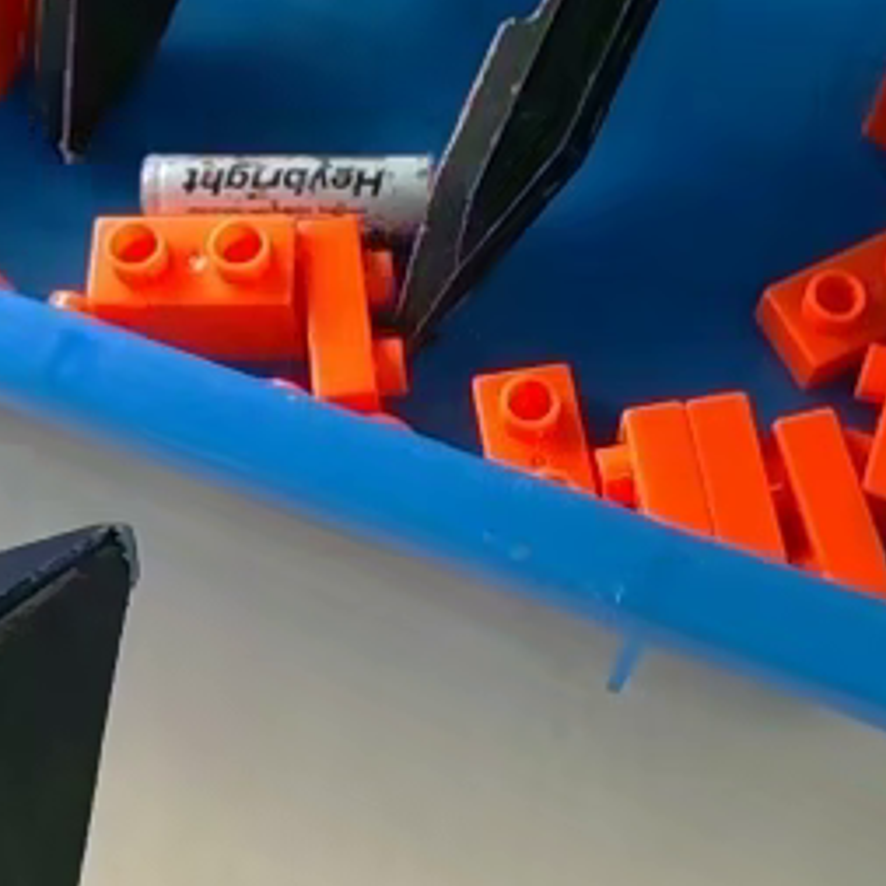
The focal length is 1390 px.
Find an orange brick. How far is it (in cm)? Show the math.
Location: (852, 299)
Opposite edges: (842, 254), (884, 338)
Span in the image = √((884 − 842)² + (338 − 254)²) = 94 px
Real span ≈ 1.5 cm
Distance = focal length × real span ÷ span in the image = 1390 × 1.5 ÷ 94 = 22.2 cm
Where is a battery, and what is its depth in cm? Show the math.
Location: (379, 187)
Opposite edges: (141, 193), (425, 198)
Span in the image = √((425 − 141)² + (198 − 193)²) = 284 px
Real span ≈ 4.2 cm
Distance = focal length × real span ÷ span in the image = 1390 × 4.2 ÷ 284 = 20.6 cm
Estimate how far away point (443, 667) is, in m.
0.205
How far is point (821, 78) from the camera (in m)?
0.234
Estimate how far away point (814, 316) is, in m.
0.204
